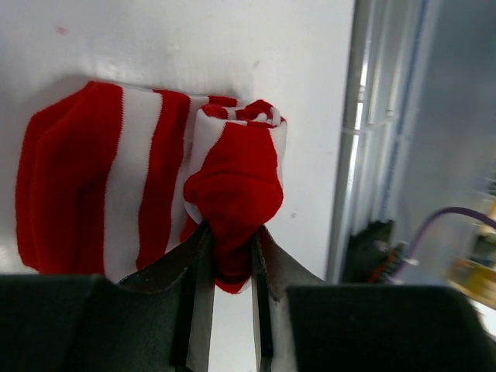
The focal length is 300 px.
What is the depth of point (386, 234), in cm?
31.0
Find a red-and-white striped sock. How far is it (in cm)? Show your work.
Pixel: (111, 154)
Endpoints: (18, 171), (281, 201)
Size in pixels = √((281 - 18)² + (201 - 171)²) = 265 px
Actual size ≈ 9.3 cm
Distance = focal length × actual size / size in pixels = 300 × 9.3 / 265 = 10.5 cm
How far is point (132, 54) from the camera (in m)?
0.109
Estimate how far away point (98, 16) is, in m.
0.098
